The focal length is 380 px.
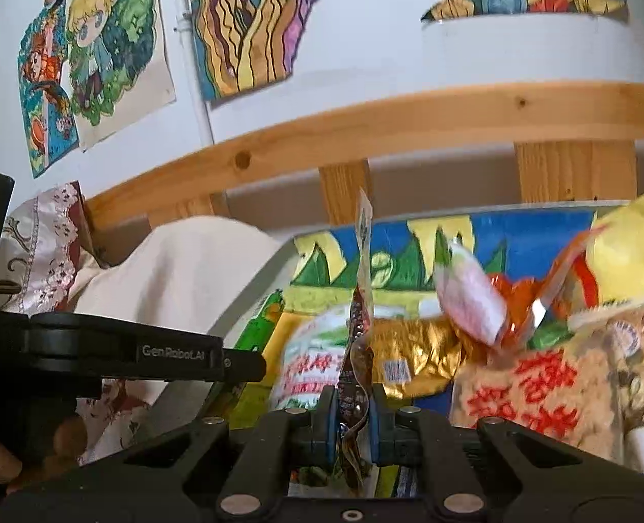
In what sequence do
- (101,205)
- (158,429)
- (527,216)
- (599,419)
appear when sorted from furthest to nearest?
(101,205)
(527,216)
(158,429)
(599,419)

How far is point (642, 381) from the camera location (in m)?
0.110

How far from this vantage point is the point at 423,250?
0.301 m

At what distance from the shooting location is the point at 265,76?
42.4 centimetres

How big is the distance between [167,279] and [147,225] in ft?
0.572

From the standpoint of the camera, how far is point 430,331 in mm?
199

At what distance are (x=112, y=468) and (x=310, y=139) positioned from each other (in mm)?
344

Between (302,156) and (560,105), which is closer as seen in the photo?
(560,105)

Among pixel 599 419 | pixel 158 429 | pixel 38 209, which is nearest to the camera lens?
pixel 599 419

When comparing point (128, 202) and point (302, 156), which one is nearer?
point (302, 156)

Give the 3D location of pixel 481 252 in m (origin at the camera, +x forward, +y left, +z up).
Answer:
(0.271, -0.120, 0.009)

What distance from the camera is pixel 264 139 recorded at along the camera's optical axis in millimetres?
380

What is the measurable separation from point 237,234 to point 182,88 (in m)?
0.251

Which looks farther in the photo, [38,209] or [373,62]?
[38,209]

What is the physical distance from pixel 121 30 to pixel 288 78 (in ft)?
1.082

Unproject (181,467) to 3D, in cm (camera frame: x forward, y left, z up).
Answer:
(6.3, 2.9, -3.9)

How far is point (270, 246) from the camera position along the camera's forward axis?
1.244 ft

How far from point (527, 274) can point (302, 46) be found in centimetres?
34.7

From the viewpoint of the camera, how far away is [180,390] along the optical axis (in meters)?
0.248

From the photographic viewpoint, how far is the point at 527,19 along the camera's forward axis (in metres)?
0.294

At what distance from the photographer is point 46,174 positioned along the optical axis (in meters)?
0.656

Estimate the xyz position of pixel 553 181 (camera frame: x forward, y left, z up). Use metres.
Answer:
(0.287, -0.201, 0.077)

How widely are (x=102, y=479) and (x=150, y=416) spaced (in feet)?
0.685
